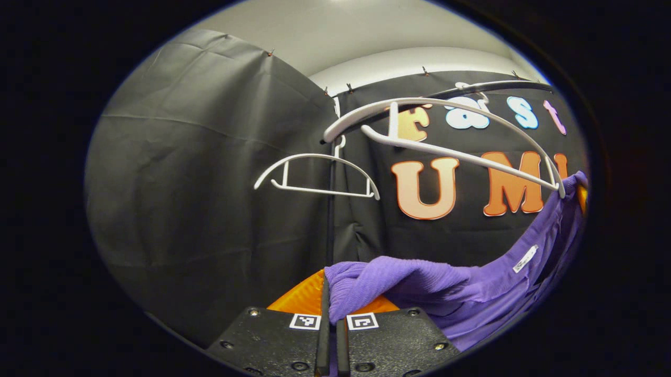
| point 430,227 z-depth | 25.8 inches. |
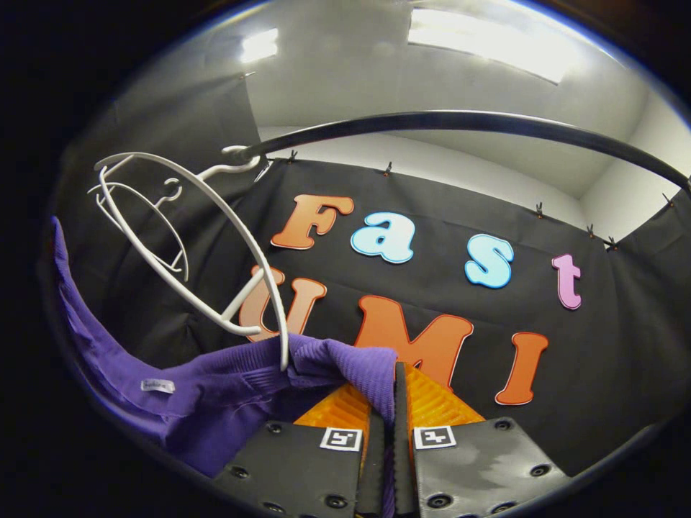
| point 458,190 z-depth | 36.6 inches. |
